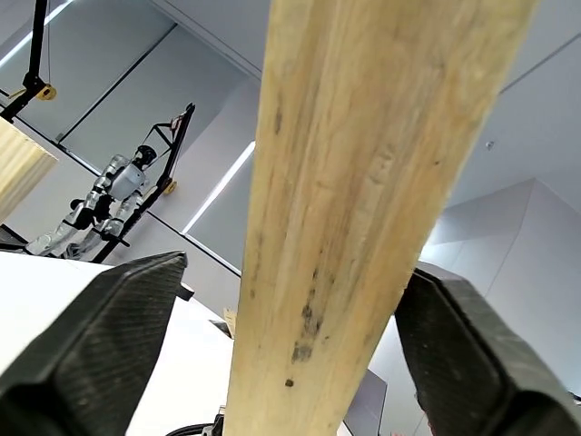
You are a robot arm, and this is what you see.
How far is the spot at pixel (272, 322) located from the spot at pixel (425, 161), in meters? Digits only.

0.050

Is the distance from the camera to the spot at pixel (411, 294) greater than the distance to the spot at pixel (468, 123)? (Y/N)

Y.

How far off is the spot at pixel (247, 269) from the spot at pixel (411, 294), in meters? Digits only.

0.046

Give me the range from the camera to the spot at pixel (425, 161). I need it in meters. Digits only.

0.053

